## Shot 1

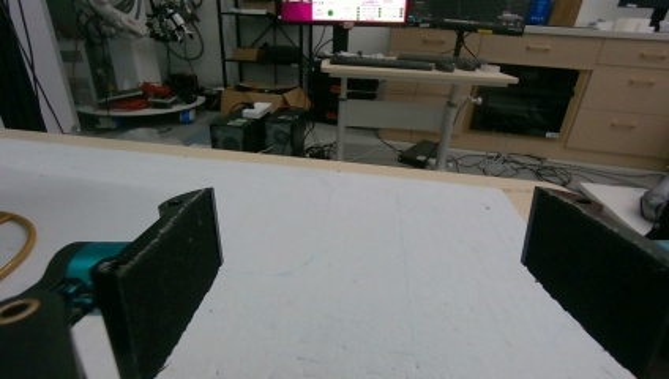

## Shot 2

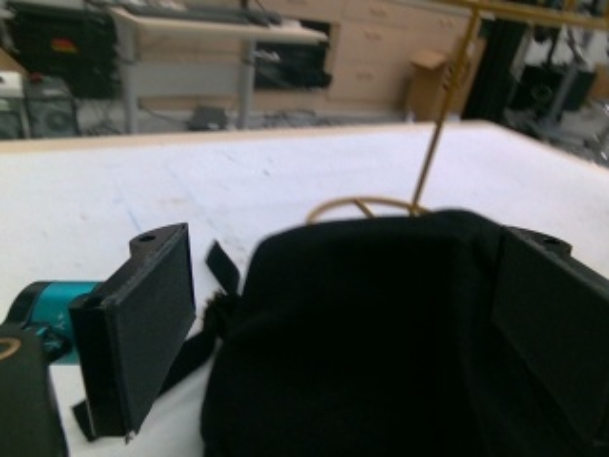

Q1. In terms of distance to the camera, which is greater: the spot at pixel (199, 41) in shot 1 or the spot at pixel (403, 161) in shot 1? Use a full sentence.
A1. As for the spot at pixel (199, 41) in shot 1 and the spot at pixel (403, 161) in shot 1, the farther away is the spot at pixel (199, 41) in shot 1.

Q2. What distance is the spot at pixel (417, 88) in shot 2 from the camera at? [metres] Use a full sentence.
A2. The distance from the camera to the spot at pixel (417, 88) in shot 2 comes out to 3.20 meters.

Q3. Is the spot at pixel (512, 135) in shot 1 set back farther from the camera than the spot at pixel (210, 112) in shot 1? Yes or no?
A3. no

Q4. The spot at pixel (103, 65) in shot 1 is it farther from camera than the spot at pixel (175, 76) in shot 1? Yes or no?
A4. no

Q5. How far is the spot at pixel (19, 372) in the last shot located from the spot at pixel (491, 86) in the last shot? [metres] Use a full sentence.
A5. The 3D distance between the spot at pixel (19, 372) in the last shot and the spot at pixel (491, 86) in the last shot comes to 2.17 meters.

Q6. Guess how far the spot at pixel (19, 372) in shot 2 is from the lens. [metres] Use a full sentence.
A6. Judging by eye, the spot at pixel (19, 372) in shot 2 is 0.05 meters from the camera.

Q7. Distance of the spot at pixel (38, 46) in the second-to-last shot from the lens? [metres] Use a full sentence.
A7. Measured from the camera, the spot at pixel (38, 46) in the second-to-last shot is 1.91 meters away.

